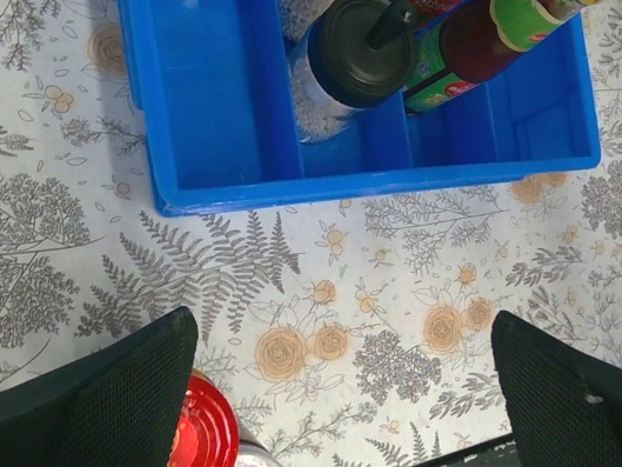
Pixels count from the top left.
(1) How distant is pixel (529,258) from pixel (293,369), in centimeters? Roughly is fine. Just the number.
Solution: 26
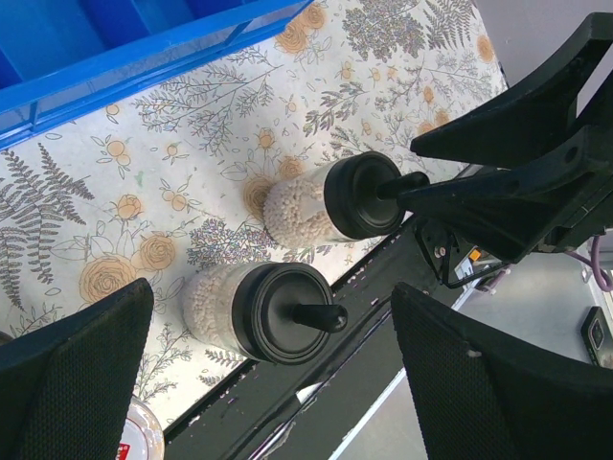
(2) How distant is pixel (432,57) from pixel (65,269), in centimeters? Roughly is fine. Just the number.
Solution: 50
